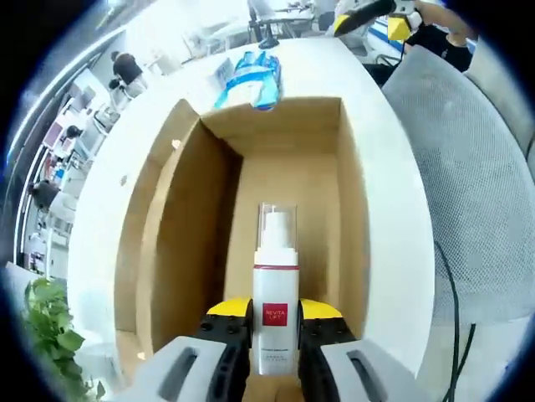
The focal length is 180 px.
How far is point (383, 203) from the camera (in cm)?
18.1
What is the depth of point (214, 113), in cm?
15.7
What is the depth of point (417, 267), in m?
0.149
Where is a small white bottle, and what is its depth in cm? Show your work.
Pixel: (276, 276)
Endpoints: (253, 289), (298, 290)
Span in pixels = sqrt((298 - 253)^2 + (290 - 289)^2) = 45 px
Physical span ≈ 2.6 cm
Distance from the camera = focal length * physical span / span in pixels = 180 * 2.6 / 45 = 10.4 cm
